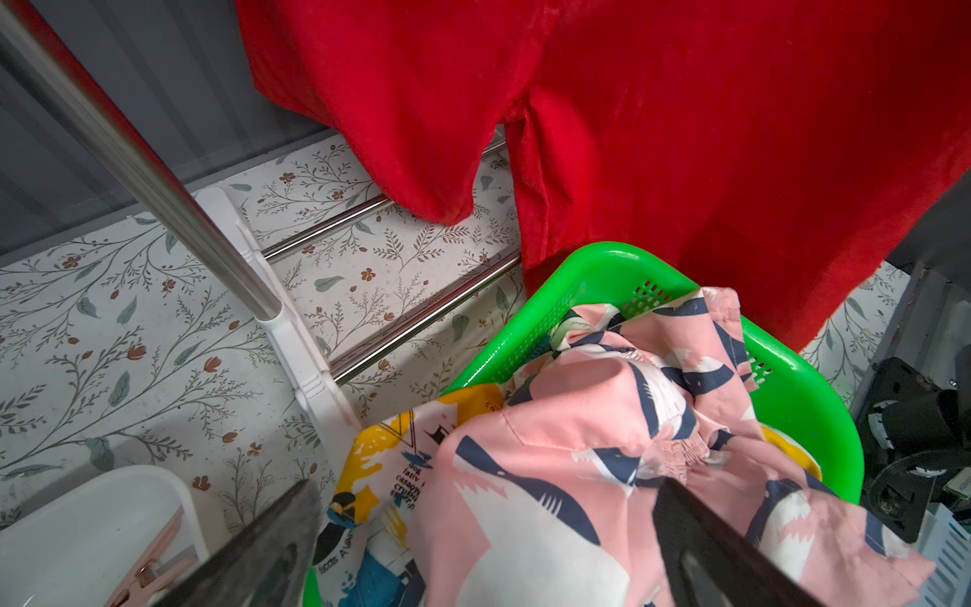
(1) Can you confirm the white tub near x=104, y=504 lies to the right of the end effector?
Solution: No.
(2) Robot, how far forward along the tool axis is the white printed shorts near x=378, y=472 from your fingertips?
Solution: 0.06m from the fingertips.
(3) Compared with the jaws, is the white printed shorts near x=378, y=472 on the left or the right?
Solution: Hmm, left.
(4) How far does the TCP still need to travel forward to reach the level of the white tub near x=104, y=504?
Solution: About 0.09m, forward only.
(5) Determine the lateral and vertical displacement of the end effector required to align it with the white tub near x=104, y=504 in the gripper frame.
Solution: Move the gripper 0.26m to the left and 0.13m down.
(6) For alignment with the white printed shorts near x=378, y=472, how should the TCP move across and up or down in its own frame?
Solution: Go 0.06m to the left and 0.07m down.
